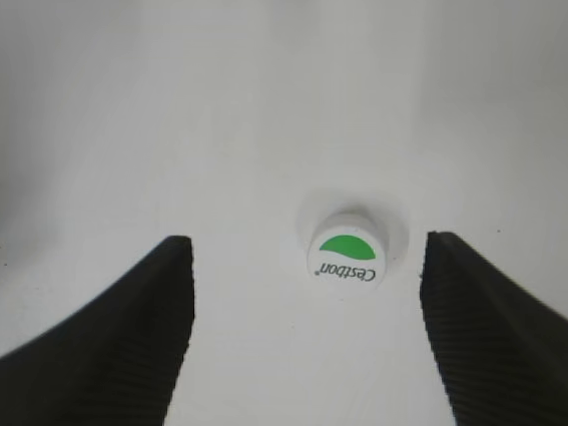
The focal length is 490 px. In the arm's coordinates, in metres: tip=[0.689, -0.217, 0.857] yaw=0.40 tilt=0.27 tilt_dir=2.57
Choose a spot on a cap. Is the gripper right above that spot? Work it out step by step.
Cap: pixel (347, 257)
Going straight down, the gripper lands at: (332, 197)
Gap right in the image ≈ 0.006 m
Gap up in the image ≈ -0.021 m
Image right, in the arm's axes = (cos(yaw), sin(yaw)) = (cos(0.40), sin(0.40)) = (0.921, 0.389)
Image up, in the arm's axes = (-sin(yaw), cos(yaw)) = (-0.389, 0.921)
Move = gap right × image right + gap up × image up = 0.006 × (0.921, 0.389) + (-0.021) × (-0.389, 0.921) = (0.014, -0.017) m
New position = tip + move = (0.689, -0.217) + (0.014, -0.017) = (0.703, -0.234) m
Distance to move = √(0.014² + (-0.017)²) = 0.022 m
Lined up (within 0.02 m)? 0.022 ≥ 0.02, so no
